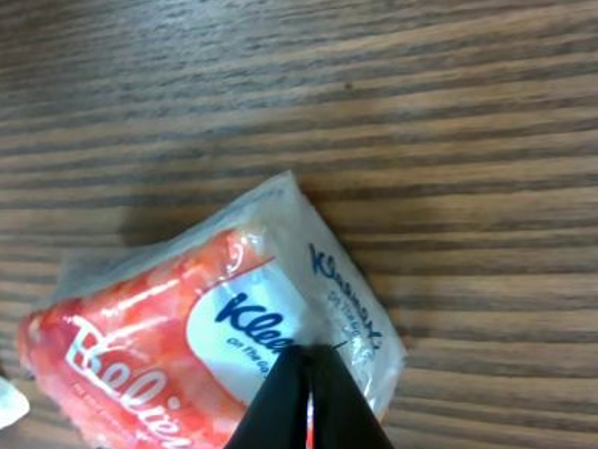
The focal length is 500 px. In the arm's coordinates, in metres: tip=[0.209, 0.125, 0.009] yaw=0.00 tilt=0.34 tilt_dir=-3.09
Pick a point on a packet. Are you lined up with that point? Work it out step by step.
Packet: at (149, 349)
Going straight down, the gripper lands at: (344, 295)
Offset right in the picture ~ -0.029 m
Offset up in the picture ~ 0.004 m
Picture right, in the arm's axes = (cos(yaw), sin(yaw)) = (cos(0.00), sin(0.00)) = (1.000, 0.000)
Picture up, in the arm's axes = (-sin(yaw), cos(yaw)) = (0.000, 1.000)
Move = offset right * picture right + offset up * picture up = -0.029 * (1.000, 0.000) + 0.004 * (0.000, 1.000) = (-0.029, 0.004) m
Target = tip + move = (0.209, 0.125) + (-0.029, 0.004) = (0.180, 0.129) m
Distance to move = sqrt((-0.029)**2 + 0.004**2) = 0.029 m
Lined up (within 0.02 m)? 0.029 >= 0.02, so no
